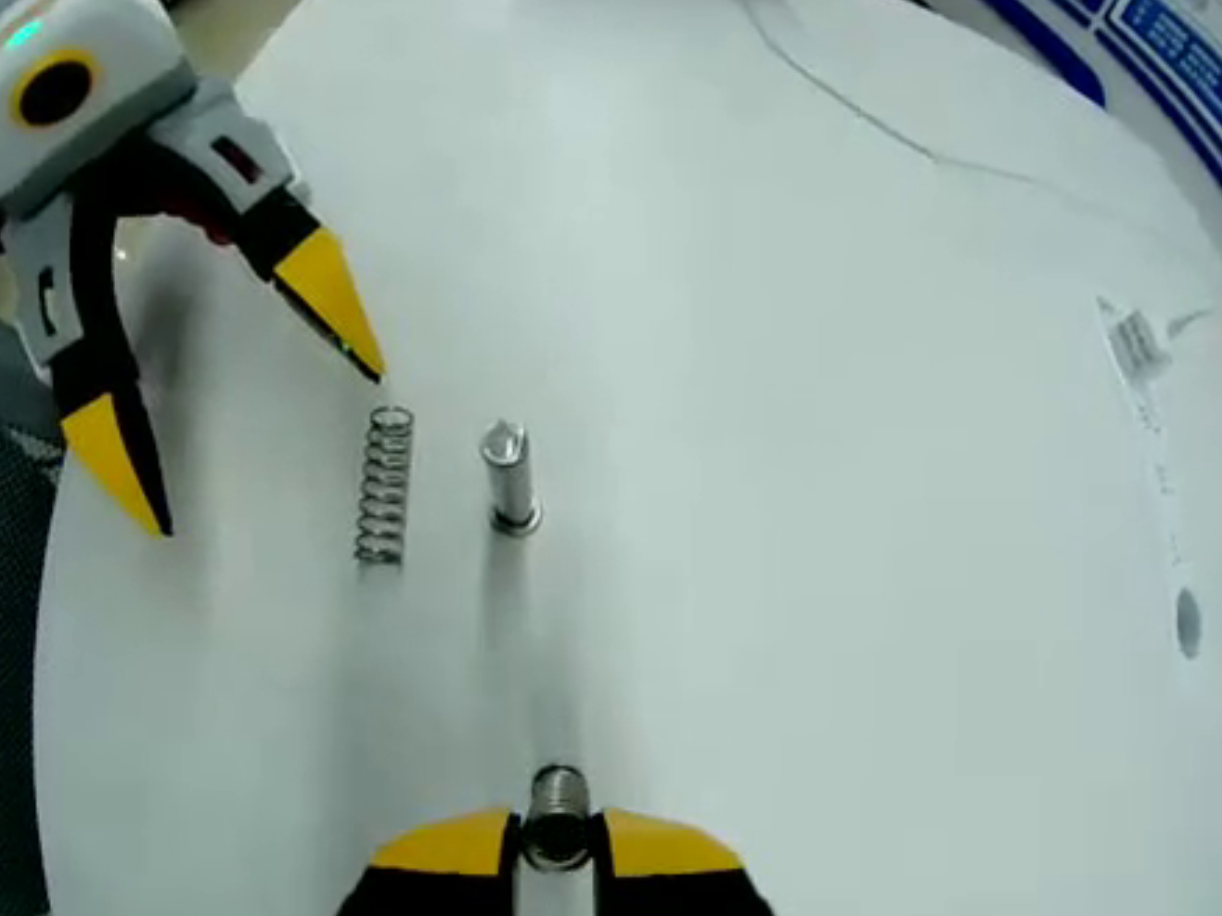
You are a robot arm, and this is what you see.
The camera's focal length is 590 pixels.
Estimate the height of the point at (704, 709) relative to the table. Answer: 0.0 cm.
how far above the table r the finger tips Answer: 4.9 cm.
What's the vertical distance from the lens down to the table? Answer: 18.5 cm.
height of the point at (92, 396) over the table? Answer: 6.9 cm.
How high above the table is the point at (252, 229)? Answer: 7.3 cm.
